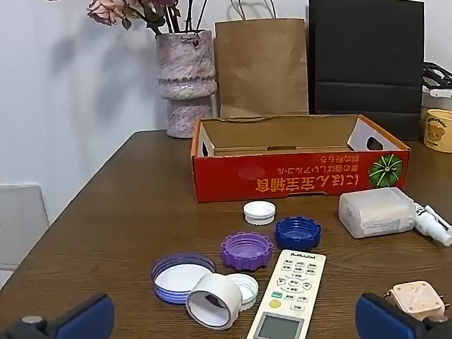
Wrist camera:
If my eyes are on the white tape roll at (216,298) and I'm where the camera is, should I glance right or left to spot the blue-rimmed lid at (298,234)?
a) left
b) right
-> b
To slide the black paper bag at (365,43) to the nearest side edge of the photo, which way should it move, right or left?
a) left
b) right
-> b
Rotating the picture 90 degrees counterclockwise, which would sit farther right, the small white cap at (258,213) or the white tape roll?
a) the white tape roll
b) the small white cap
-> a
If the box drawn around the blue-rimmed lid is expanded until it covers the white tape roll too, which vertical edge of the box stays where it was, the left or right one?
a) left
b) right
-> b
